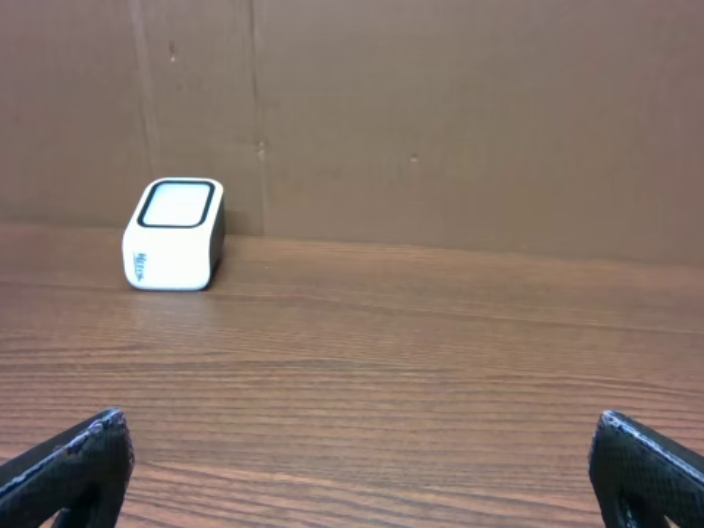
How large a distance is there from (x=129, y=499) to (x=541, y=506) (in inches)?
9.81

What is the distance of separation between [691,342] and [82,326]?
58.0cm

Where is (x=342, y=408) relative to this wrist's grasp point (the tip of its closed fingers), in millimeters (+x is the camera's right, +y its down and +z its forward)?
(-8, 75, 265)

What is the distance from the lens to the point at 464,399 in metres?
0.371

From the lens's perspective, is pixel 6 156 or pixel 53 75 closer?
pixel 53 75

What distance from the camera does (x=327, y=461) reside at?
0.314 metres

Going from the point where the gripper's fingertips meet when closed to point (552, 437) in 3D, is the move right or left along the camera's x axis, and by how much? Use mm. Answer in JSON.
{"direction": "right", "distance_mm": 142}

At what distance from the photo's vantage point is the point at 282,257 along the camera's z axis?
59.2 cm

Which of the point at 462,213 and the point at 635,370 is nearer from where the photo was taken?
the point at 635,370

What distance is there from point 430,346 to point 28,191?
0.600 metres

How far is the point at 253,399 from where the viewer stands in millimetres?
365

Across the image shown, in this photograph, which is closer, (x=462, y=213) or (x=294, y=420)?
(x=294, y=420)

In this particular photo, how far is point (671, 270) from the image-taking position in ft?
1.941

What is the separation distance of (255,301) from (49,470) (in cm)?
42.6

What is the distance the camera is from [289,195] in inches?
24.82

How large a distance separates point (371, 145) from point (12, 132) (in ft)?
1.566

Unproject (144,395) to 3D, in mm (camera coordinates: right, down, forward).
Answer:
(-159, 101, 366)

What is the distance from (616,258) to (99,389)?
608 millimetres

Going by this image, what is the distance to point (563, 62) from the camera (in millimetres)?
529

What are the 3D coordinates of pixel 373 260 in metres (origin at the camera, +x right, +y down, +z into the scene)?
(0.027, -0.005, 0.595)

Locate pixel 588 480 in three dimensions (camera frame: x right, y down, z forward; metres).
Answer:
(0.154, 0.140, 0.305)

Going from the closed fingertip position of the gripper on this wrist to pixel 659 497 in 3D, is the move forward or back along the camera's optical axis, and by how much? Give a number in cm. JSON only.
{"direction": "back", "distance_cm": 2.1}

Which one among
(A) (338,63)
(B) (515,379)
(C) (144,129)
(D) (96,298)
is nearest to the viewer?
(B) (515,379)

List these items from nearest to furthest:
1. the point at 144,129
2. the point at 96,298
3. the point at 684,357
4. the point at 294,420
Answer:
the point at 294,420 < the point at 684,357 < the point at 96,298 < the point at 144,129

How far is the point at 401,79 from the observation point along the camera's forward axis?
554 millimetres

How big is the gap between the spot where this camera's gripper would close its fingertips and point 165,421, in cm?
29.2

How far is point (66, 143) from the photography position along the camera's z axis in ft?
2.060
